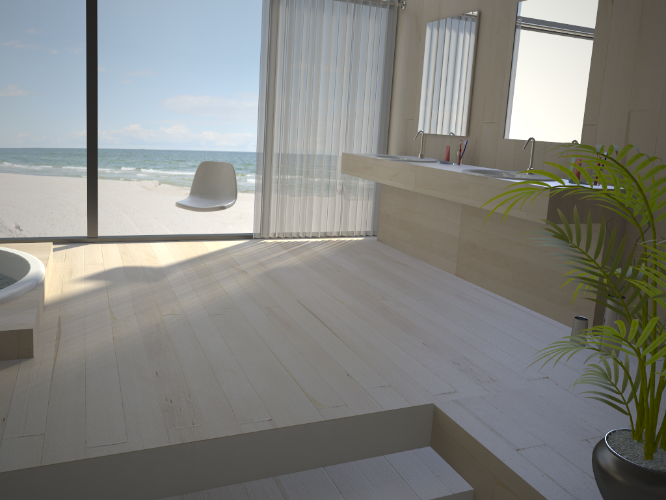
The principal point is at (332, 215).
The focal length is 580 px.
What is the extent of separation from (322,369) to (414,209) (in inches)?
94.3

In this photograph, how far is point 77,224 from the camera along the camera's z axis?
1390 centimetres

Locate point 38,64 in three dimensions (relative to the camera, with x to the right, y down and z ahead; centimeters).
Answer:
(-663, -338, 1294)

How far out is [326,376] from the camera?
233 centimetres

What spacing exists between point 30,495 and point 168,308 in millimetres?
1421

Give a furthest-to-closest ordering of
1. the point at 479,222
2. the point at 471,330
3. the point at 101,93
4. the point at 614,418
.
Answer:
the point at 101,93
the point at 479,222
the point at 471,330
the point at 614,418

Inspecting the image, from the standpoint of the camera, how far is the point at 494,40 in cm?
388

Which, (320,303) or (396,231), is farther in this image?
(396,231)

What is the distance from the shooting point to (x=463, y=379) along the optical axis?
2376 millimetres

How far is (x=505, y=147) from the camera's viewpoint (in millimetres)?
3788

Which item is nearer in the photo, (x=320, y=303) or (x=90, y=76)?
(x=320, y=303)

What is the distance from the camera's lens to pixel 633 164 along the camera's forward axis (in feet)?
9.54

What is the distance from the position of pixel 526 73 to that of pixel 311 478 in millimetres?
2759

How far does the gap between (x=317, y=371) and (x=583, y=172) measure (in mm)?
1367

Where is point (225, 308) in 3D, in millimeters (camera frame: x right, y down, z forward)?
(-575, 499, 3075)

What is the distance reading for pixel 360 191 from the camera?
16.8ft

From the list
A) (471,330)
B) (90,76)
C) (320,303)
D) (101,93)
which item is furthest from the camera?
(101,93)

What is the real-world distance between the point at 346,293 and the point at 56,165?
1205 centimetres

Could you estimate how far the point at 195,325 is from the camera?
2810 mm

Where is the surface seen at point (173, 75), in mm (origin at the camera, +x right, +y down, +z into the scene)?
(-3912, -3416, 14105)

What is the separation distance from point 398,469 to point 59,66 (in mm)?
13578

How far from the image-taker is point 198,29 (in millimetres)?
14079

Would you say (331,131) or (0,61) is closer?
(331,131)
